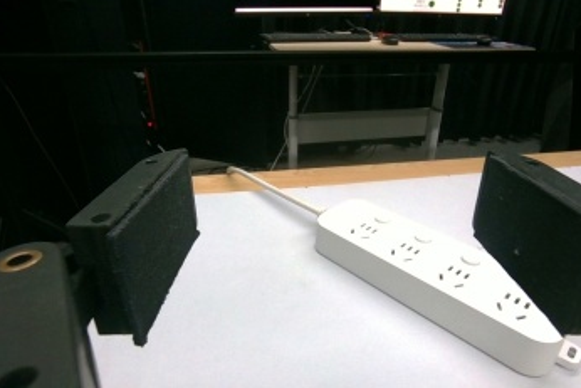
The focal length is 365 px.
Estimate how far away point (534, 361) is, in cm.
22.1
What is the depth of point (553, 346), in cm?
21.7
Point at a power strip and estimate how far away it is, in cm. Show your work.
Pixel: (444, 279)
Opposite edges: (328, 209), (559, 347)
Apparent size = √((559 - 328)² + (347 - 209)²) = 269 px
True size ≈ 20.1 cm
Distance from the camera = focal length × true size / apparent size = 365 × 20.1 / 269 = 27.3 cm
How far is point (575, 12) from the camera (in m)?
2.315
